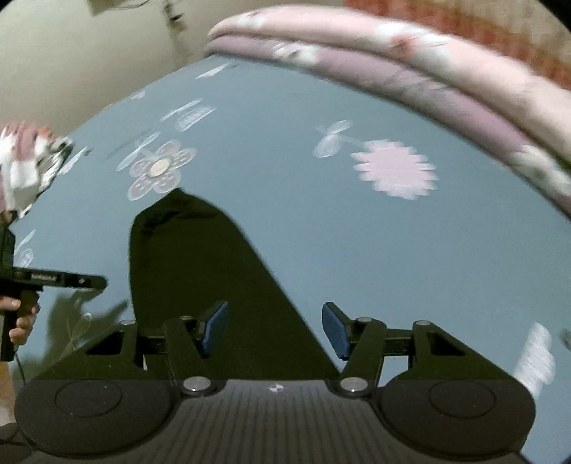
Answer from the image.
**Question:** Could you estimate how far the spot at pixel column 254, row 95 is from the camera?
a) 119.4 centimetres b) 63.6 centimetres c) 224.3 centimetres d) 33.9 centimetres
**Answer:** b)

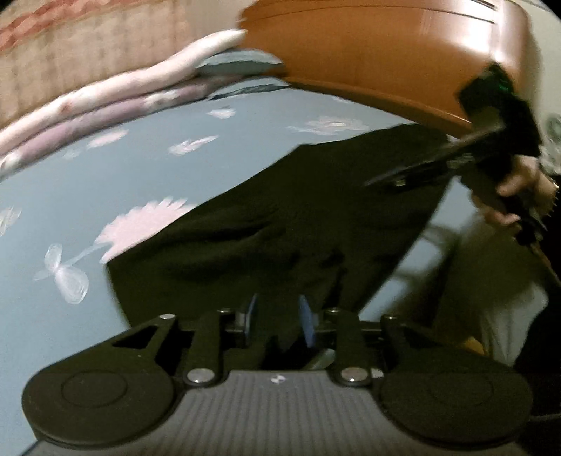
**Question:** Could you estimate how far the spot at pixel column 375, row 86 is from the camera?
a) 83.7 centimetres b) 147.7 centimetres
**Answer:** a)

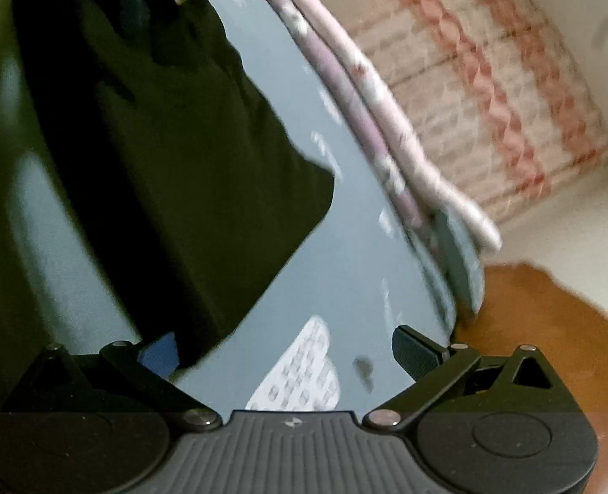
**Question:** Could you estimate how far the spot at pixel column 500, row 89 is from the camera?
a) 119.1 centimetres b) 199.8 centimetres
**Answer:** b)

